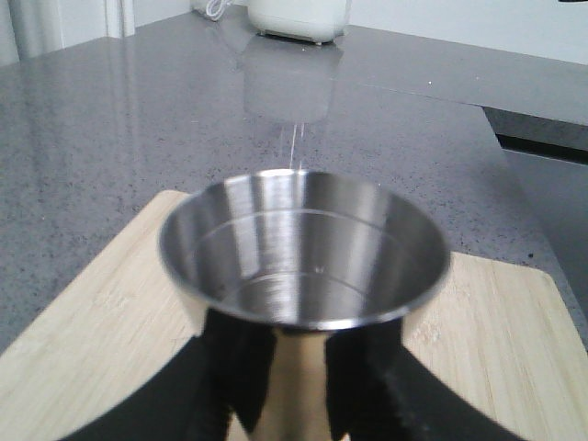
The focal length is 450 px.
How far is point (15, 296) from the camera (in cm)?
24.9
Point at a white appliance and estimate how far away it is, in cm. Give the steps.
Position in the image: (299, 18)
Edge pixels: (251, 22), (347, 22)
Apparent span = 347 - 251 = 96 px
Real span ~ 20.1 cm
Distance = focal length * real span / apparent span = 450 * 20.1 / 96 = 94.2 cm
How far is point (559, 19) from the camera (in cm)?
117.3
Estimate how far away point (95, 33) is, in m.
0.738
